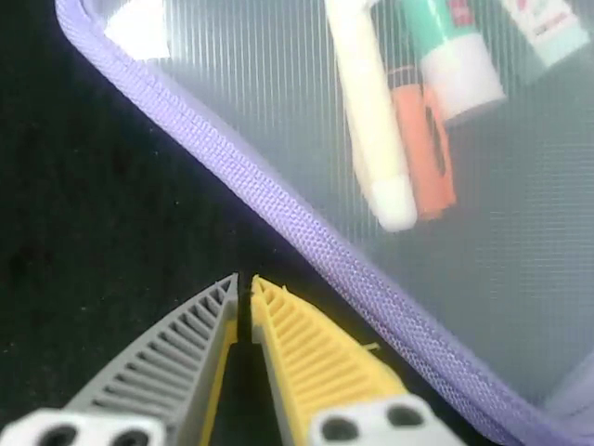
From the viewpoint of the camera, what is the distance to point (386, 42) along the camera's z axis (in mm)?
151

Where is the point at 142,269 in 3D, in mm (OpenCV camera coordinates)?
(-50, 18, 147)

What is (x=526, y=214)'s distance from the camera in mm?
144

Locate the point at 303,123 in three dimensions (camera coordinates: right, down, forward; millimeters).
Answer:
(6, -33, 149)

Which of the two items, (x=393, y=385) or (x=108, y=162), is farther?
(x=108, y=162)

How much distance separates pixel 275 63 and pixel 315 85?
0.054 feet

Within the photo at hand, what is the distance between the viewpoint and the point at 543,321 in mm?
141

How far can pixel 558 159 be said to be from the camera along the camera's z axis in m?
0.146

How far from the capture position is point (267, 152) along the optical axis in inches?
5.85

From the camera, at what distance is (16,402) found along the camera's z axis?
14.3cm

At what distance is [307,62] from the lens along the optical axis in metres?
0.151

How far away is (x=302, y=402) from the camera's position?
0.084 m

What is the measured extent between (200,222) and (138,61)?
0.060 metres

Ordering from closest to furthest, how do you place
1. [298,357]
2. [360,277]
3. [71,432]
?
[71,432], [298,357], [360,277]

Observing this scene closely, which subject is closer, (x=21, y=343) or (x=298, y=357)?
(x=298, y=357)

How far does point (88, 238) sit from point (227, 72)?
0.077 m

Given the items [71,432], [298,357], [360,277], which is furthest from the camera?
[360,277]

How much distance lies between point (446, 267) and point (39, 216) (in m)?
0.141

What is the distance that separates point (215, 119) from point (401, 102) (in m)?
0.065

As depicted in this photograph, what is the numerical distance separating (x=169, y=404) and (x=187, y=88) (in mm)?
109

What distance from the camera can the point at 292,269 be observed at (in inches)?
5.67

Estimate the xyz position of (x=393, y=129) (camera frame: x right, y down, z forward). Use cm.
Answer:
(3.7, -3.1, 14.8)

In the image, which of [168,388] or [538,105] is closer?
[168,388]
